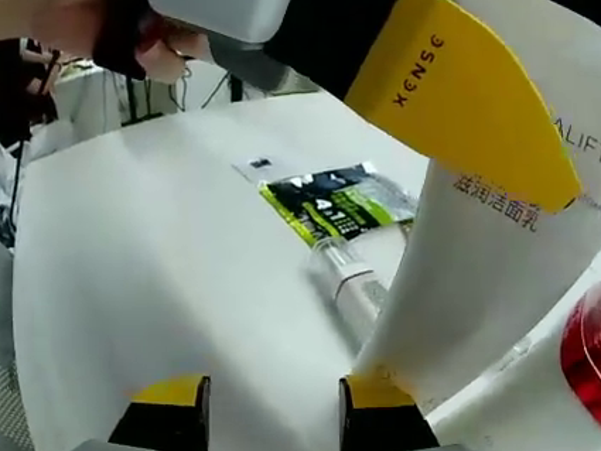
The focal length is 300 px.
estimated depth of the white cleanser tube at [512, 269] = 5.9 cm
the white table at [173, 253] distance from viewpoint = 22.6 cm
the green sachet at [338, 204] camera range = 30.1 cm
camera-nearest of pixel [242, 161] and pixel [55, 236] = pixel [55, 236]
